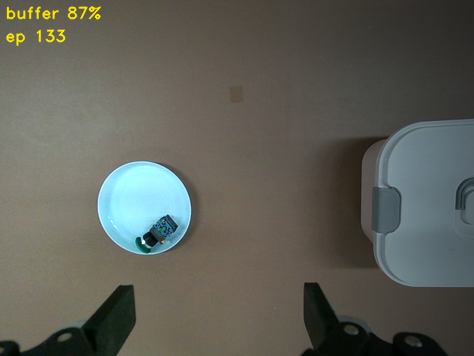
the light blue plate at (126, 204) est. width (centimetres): 18.6
